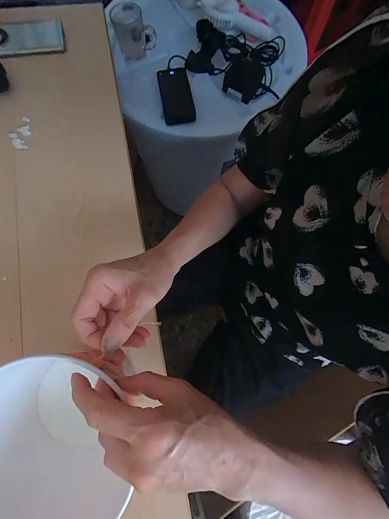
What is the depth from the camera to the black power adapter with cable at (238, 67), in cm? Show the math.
Edge pixels: (185, 59), (272, 79)
Actual size parallel to the image plane ≈ 23.3 cm
Apparent size = √((272 − 185)² + (79 − 59)²) = 89 px
Focal length ≈ 240 px
Depth = focal length × actual size ÷ apparent size = 240 × 23.3 ÷ 89 = 62.8 cm
